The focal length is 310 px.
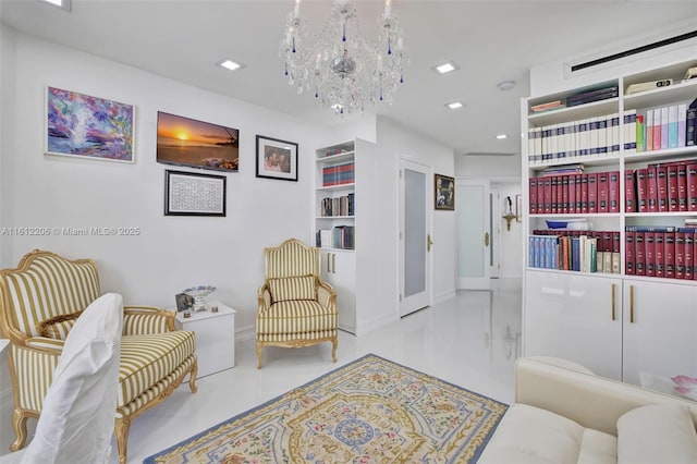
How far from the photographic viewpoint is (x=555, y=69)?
254 cm

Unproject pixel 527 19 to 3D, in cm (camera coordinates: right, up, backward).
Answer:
(119, 142, -207)

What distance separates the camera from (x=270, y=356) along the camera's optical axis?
3.09 m

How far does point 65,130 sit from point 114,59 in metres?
0.73

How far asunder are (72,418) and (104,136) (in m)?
2.56

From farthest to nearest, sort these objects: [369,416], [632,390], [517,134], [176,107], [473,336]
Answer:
[517,134], [473,336], [176,107], [369,416], [632,390]

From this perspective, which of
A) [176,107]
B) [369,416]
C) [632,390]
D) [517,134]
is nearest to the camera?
[632,390]

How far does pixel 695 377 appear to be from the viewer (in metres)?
1.87

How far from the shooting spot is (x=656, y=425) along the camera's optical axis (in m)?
1.06

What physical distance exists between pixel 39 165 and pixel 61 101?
51 cm

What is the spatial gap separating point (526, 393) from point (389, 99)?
1.95 meters

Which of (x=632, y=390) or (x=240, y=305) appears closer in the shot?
(x=632, y=390)

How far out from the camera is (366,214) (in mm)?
3791

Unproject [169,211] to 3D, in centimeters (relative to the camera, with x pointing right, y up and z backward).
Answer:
(-169, 19, -294)

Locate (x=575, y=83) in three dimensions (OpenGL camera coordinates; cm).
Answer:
(177, 116, -243)

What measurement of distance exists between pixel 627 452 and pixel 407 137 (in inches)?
158

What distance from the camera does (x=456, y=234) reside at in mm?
6340

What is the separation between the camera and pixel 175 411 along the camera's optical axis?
2152 millimetres

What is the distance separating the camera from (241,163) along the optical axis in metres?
3.45

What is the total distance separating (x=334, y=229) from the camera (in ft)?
12.9

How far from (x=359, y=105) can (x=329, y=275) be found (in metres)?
2.22

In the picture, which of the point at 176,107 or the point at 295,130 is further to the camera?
the point at 295,130

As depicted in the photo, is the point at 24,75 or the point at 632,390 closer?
the point at 632,390
